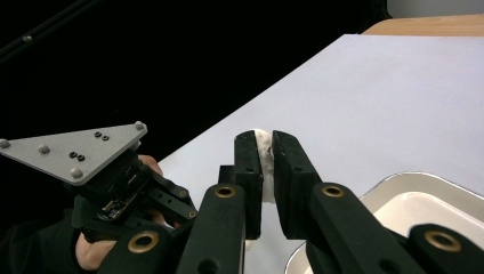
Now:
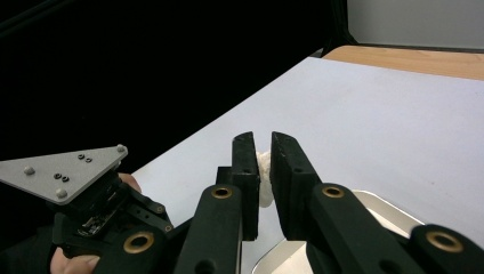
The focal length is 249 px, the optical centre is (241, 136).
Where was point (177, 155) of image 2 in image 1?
[205, 142]
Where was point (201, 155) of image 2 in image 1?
[229, 141]
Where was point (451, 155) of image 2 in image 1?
out of view
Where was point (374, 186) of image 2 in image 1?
[435, 169]
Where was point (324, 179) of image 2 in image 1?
[370, 162]
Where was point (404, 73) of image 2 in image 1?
[468, 39]
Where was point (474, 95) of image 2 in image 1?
out of view
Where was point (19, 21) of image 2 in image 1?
[58, 18]
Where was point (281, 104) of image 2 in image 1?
[315, 85]
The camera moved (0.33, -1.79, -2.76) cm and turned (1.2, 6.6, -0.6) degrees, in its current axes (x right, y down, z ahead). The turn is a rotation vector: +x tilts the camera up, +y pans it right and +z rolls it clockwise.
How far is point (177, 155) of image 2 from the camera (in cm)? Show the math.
Same point in image 1: (205, 142)
Lens distortion: small
Corrected for the turn = (205, 142) rotated by (-1.2, -6.6, 0.6) degrees = (175, 147)
Shift in y = 147 - 155 = -8 px, too small to triangulate
Estimated depth ≈ 48.2 cm
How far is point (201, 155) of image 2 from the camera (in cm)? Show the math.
Same point in image 1: (229, 141)
Lens distortion: small
Corrected for the turn = (229, 141) rotated by (-1.2, -6.6, 0.6) degrees = (200, 146)
Shift in y = 146 - 155 = -9 px, too small to triangulate
Estimated depth ≈ 44.8 cm
